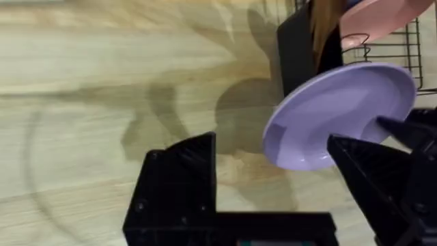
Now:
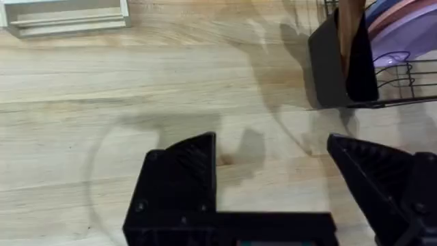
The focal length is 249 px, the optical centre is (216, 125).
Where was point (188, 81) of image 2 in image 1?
[145, 72]
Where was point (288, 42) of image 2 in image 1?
[255, 31]
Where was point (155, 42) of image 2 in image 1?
[102, 23]
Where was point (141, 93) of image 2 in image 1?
[87, 86]
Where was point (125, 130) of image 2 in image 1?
[67, 132]
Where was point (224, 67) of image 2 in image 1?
[187, 56]
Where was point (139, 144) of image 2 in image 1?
[86, 148]
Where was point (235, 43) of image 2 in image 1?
[199, 29]
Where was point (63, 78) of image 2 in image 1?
out of view
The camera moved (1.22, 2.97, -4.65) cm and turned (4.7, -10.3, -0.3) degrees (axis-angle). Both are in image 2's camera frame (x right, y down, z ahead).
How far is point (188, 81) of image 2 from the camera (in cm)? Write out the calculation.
Match in image 1: (145, 72)
Lens distortion: small
With the camera's turn undone = (145, 72) rotated by (-4.7, 10.3, 0.3) degrees = (192, 94)
Shift in y = 94 - 81 = 13 px
Pixels from centre = 94 - 125 = -31 px
Depth = (focal length * move down - pixels from centre * move ahead) / shift = (249 * 2.97 - (-31) * (-4.65)) / 13 = (739.53 - 144.15) / 13 = 595.38 / 13 = 45.8 cm
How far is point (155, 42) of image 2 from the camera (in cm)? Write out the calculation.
Match in image 1: (102, 23)
Lens distortion: small
With the camera's turn undone = (102, 23) rotated by (-4.7, 10.3, 0.3) degrees = (155, 51)
Shift in y = 51 - 42 = 9 px, too small to triangulate
Depth by eye: about 45.4 cm
